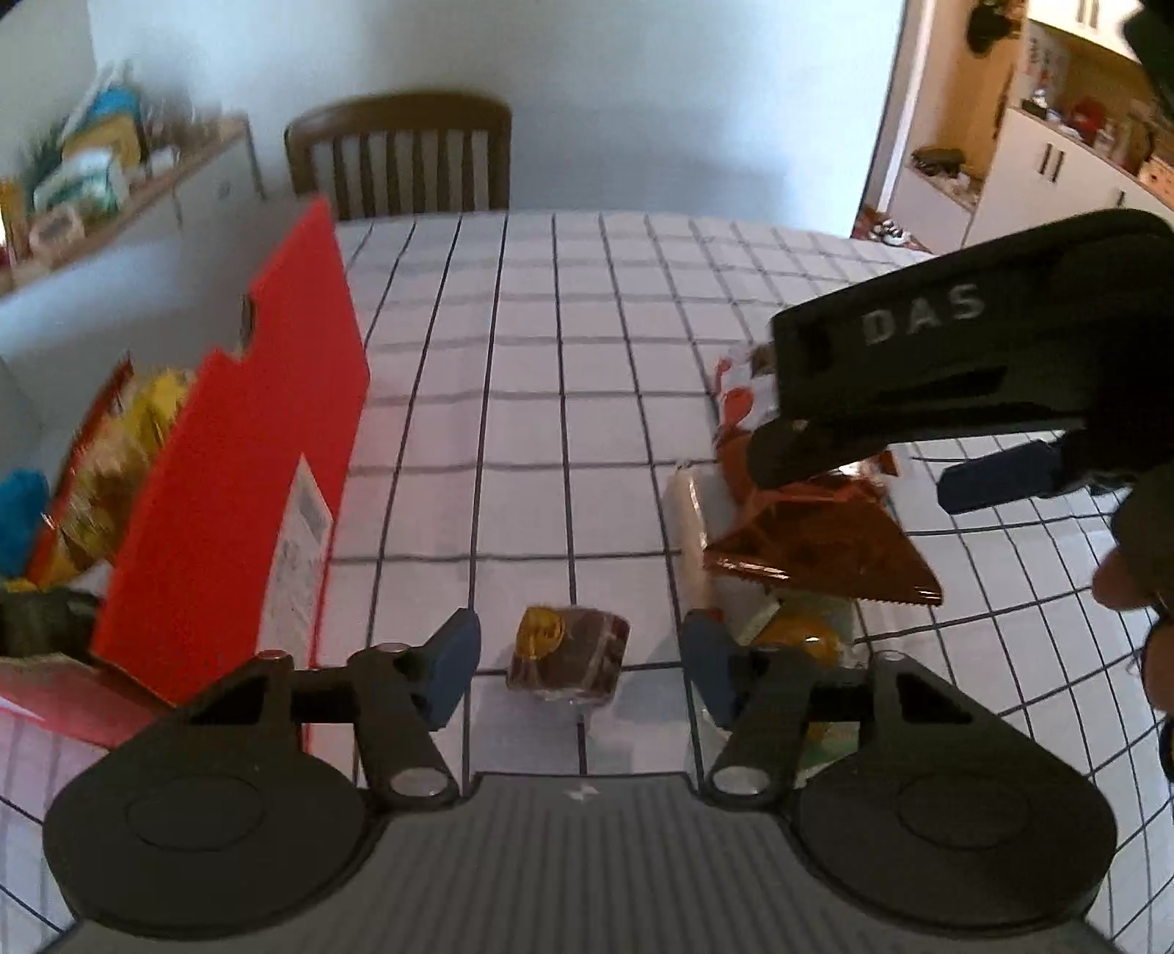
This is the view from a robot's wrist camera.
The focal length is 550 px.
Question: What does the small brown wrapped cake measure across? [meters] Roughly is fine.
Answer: 0.03 metres.

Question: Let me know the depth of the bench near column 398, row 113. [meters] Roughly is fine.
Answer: 0.75 metres.

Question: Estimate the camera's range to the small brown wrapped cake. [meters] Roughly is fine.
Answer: 0.16 metres.

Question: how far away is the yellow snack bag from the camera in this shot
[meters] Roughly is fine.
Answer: 0.12 metres.

